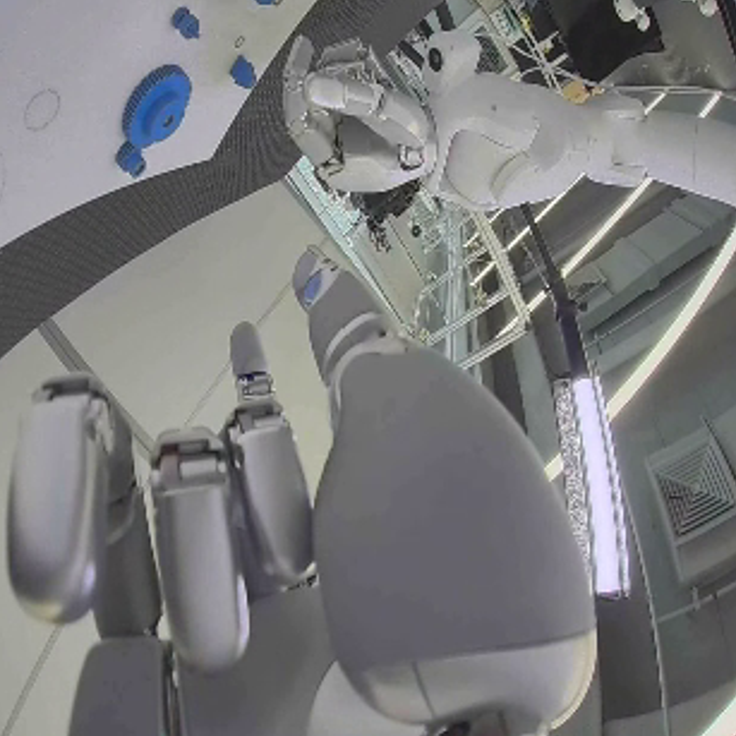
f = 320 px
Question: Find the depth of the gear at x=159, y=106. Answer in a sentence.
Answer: The camera's distance to the gear at x=159, y=106 comes out to 185 mm.

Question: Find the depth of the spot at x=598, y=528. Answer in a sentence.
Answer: The camera's distance to the spot at x=598, y=528 comes out to 494 mm.

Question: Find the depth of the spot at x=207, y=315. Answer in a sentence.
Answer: The camera's distance to the spot at x=207, y=315 comes out to 1154 mm.

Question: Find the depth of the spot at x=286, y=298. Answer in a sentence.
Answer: The camera's distance to the spot at x=286, y=298 comes out to 1433 mm.

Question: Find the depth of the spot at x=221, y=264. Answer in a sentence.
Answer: The camera's distance to the spot at x=221, y=264 comes out to 1209 mm.

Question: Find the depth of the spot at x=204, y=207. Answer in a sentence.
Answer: The camera's distance to the spot at x=204, y=207 comes out to 486 mm.

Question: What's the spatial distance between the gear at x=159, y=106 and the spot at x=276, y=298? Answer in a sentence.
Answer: The 3D distance between the gear at x=159, y=106 and the spot at x=276, y=298 comes to 1255 mm.

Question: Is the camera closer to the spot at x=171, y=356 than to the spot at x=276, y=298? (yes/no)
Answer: yes

